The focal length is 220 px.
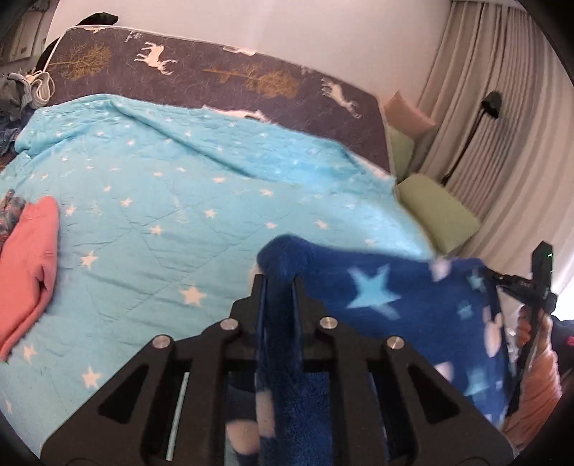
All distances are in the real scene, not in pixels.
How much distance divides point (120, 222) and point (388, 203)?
90.3cm

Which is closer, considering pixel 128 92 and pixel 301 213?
pixel 301 213

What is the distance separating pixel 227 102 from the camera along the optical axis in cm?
73.9

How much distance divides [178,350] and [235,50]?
119.6 cm

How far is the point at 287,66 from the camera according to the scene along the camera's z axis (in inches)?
35.50

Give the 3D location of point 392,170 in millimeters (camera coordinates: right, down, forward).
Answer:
(602, -310, 1033)

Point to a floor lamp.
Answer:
[492, 100]

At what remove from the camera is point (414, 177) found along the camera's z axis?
1127 millimetres

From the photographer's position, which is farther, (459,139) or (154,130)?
(459,139)

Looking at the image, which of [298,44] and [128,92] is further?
[298,44]

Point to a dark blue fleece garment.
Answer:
(377, 290)

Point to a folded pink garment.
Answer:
[29, 265]

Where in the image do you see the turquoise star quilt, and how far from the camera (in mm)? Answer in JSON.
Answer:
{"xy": [179, 201], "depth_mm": 304}

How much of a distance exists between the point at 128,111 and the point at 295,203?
25.11 inches

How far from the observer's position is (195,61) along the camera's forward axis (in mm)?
715

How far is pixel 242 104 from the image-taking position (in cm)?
76.1

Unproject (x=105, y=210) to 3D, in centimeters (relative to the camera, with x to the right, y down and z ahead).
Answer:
(-25.0, -2.6, 24.4)

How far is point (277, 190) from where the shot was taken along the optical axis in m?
0.435

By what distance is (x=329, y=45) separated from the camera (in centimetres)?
90.9

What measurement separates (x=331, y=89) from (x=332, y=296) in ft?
3.771

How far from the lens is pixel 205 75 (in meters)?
0.727
